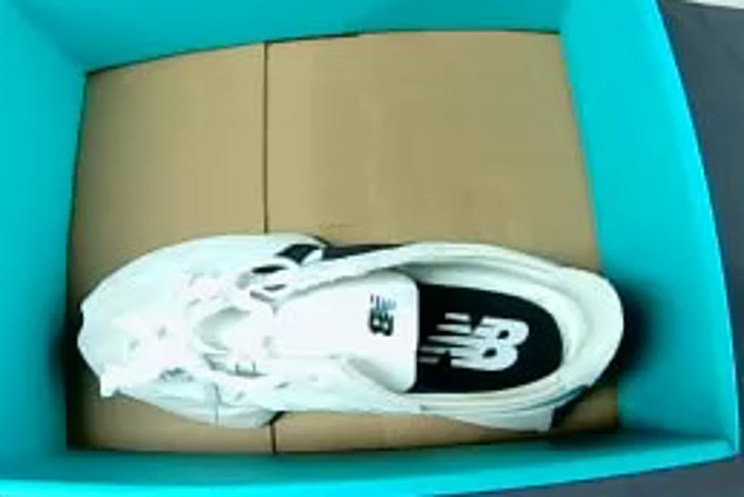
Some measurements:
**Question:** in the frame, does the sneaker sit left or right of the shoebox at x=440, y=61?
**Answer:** Left.

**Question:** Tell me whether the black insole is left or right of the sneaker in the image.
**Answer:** Right.

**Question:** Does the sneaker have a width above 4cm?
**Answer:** Yes.

